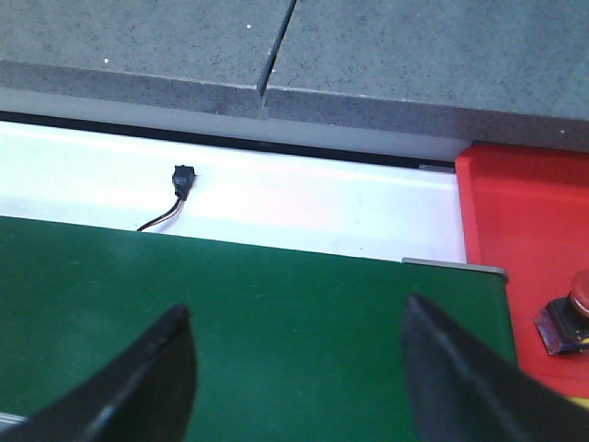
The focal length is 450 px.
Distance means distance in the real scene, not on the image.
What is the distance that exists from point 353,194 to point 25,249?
12.03 inches

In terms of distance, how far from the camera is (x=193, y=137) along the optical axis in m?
0.54

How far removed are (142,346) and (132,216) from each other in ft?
1.31

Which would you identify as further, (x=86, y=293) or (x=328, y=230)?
(x=328, y=230)

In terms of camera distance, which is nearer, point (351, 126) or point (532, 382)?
point (532, 382)

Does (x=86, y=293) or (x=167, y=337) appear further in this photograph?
(x=86, y=293)

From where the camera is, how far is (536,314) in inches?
15.55

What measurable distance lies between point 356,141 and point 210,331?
0.912 feet

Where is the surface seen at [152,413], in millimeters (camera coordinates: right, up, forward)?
(-26, -37, 84)

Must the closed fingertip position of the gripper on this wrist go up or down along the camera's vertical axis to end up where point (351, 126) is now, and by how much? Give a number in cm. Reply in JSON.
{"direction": "up", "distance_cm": 11.8}

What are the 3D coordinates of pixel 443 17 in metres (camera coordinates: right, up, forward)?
(0.174, 0.221, 0.525)

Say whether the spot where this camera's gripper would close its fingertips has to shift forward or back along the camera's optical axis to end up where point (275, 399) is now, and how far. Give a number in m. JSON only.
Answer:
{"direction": "forward", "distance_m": 0.171}

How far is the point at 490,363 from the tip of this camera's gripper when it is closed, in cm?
4.9

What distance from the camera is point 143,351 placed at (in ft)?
0.28

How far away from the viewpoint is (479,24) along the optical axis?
20.32 inches

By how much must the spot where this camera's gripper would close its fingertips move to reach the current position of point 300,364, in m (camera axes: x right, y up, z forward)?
(0.003, -0.070, 0.184)

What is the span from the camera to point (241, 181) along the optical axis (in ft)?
1.63

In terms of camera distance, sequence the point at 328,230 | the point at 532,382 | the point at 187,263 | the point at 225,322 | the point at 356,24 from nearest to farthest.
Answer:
the point at 532,382
the point at 225,322
the point at 187,263
the point at 328,230
the point at 356,24

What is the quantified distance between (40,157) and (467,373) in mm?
553

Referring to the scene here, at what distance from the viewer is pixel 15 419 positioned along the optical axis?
28.1cm

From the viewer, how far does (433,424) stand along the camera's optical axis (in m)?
0.10

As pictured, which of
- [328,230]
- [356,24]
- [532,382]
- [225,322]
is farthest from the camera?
[356,24]

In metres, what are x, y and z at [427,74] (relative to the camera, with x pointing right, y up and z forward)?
(0.136, 0.137, 0.458)

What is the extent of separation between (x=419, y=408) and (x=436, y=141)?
0.41 meters

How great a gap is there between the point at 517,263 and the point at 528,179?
0.11 metres

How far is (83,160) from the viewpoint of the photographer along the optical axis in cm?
51.7

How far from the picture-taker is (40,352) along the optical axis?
307 millimetres
